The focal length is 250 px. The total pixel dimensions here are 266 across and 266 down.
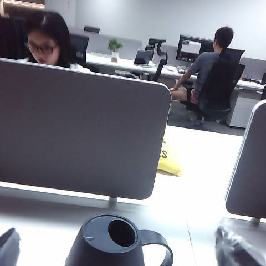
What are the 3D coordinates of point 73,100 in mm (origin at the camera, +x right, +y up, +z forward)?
(-139, 77, 595)

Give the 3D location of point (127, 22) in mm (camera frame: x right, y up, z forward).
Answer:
(-91, 1921, 4416)

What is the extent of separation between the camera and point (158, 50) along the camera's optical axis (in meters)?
2.56

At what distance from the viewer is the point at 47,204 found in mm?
665

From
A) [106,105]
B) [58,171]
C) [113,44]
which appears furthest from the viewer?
[113,44]

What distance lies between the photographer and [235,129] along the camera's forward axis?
12.272ft

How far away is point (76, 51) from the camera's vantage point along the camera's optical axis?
143.7cm

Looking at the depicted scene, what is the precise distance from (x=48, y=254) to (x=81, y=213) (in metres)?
0.14

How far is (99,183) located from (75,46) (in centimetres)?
101.4

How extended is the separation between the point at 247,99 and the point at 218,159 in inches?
116.84

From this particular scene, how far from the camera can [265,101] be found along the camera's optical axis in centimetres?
57.4

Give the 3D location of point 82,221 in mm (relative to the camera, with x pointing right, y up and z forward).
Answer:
(-123, -216, 620)

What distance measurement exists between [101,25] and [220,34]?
2.41 m

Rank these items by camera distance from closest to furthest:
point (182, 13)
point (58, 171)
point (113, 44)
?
point (58, 171) → point (113, 44) → point (182, 13)

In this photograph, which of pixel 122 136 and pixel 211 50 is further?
pixel 211 50

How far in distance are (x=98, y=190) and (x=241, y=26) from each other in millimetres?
4332

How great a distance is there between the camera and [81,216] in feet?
2.10

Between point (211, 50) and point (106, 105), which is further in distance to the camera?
point (211, 50)

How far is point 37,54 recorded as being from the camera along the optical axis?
47.82 inches

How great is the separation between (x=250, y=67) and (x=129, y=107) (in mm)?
3782

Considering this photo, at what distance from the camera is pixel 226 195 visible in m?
0.67

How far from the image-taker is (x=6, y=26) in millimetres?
2406

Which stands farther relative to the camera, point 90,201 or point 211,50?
point 211,50
